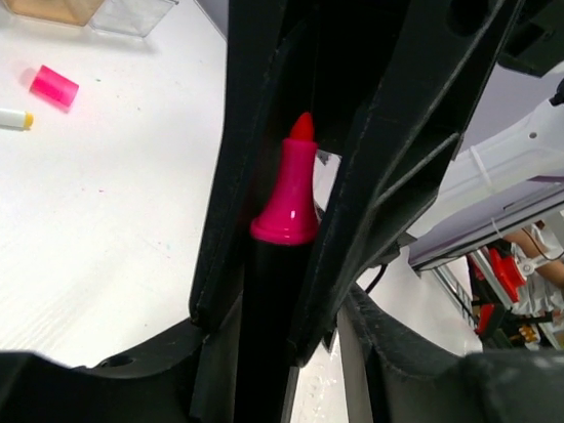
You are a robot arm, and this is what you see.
how far ahead of the gripper tips is the pink cap located at x=49, y=84 along its axis
A: 14.9 centimetres
B: 23.6 centimetres
Answer: B
how far the marker located at x=284, y=230 from gripper fingers
A: 9.0 centimetres
B: 2.9 centimetres
C: 6.2 centimetres
D: 4.3 centimetres
Answer: C
To grab the pink cap located at x=49, y=84, do I steer left or right?
A: left
B: right
Answer: A
